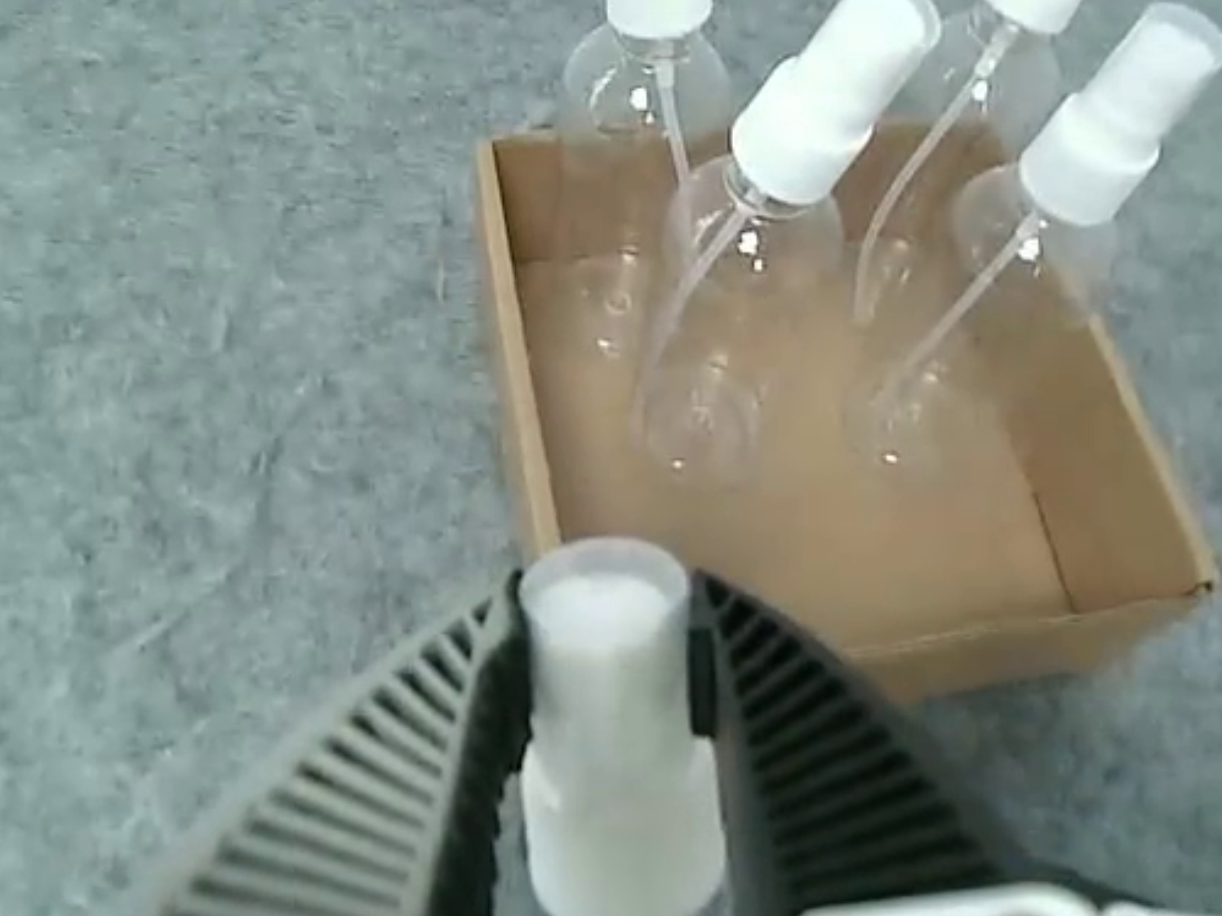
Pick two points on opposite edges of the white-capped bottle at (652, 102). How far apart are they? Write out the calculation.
True size ≈ 4.1 cm
Endpoints: (559, 102), (733, 102)
Size in the image = 733 - 559 = 174 px
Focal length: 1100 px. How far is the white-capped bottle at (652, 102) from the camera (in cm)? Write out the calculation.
Depth = focal length × true size / size in the image = 1100 × 4.1 / 174 = 25.9 cm
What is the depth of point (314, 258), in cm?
32.9
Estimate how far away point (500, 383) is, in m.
0.283
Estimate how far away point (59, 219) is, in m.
0.324
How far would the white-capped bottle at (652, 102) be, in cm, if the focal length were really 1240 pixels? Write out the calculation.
Depth = focal length × true size / size in the image = 1240 × 4.1 / 174 = 29.2 cm
